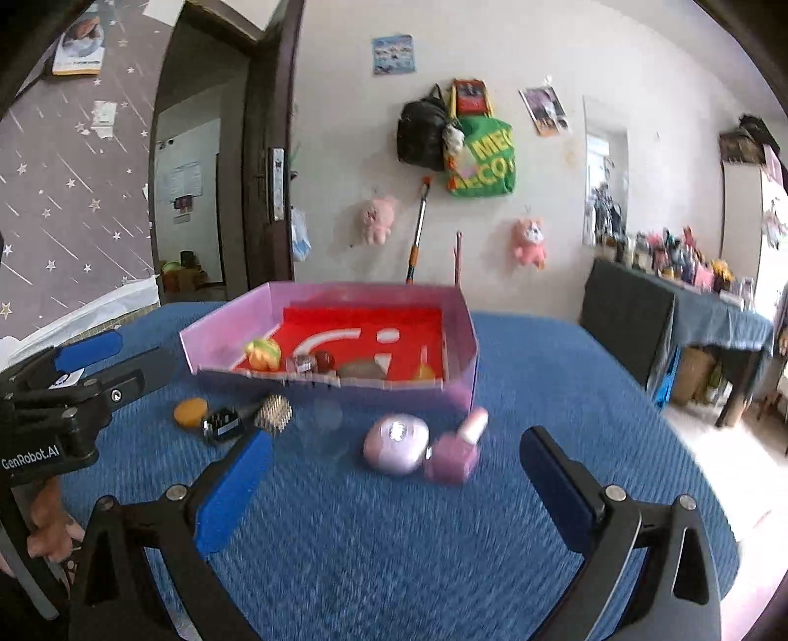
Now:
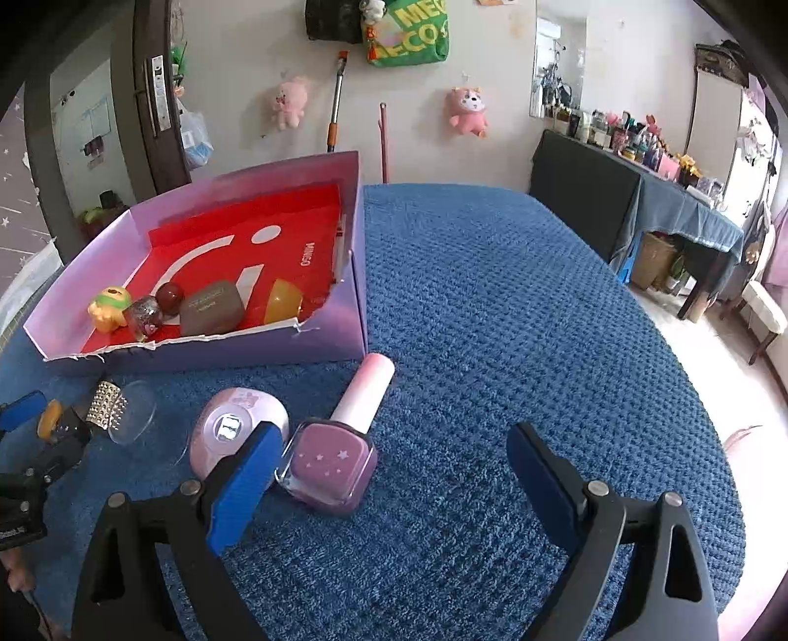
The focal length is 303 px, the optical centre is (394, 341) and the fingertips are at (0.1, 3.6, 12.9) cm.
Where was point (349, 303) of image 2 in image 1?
[470, 379]
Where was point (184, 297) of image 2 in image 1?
[335, 363]
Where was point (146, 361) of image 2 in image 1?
[318, 393]
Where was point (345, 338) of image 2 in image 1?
[461, 400]
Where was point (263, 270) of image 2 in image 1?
[392, 359]
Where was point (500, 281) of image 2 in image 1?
[548, 384]
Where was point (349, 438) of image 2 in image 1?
[468, 443]
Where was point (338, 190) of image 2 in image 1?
[441, 313]
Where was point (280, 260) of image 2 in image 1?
[404, 354]
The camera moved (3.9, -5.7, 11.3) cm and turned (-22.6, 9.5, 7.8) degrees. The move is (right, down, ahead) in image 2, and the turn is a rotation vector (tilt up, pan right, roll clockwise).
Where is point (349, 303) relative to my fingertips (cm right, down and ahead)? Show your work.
In image 1: (470, 379)
Lens distortion: small
Corrected for the turn = (470, 379) rotated by (22.6, -9.5, -7.8) degrees = (416, 250)
Disparity in x = 416 - 349 = 67 px
Pixels from centre = 416 - 394 = 22 px
Depth = (focal length * move right - pixels from centre * move ahead) / disparity = (303 * 3.9 - 22 * 11.3) / 67 = (1181.7 - 248.6) / 67 = 933.1 / 67 = 13.9 cm
Right of the camera = (x - centre x) * depth / focal length = (349 - 394) * 13.9 / 303 = -2.1 cm
Down from the camera = (y - centre y) * depth / focal length = (303 - 341) * 13.9 / 303 = -1.7 cm
From the fingertips = (right, down, depth) - fingertips = (-2.1, -1.7, 13.9) - (0.1, 3.6, 12.9) = (-2.2, -5.3, 1.0) cm
Between the fingers? no
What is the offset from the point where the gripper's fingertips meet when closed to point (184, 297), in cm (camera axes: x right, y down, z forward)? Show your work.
In image 1: (335, 363)
Lens distortion: too large to triangulate
Estimated depth ~ 20.1 cm
Right of the camera ~ -17.1 cm
Down from the camera ~ -3.6 cm
From the fingertips = (right, down, depth) - fingertips = (-17.1, -3.6, 20.1) - (0.1, 3.6, 12.9) = (-17.2, -7.2, 7.2) cm
Between the fingers? no
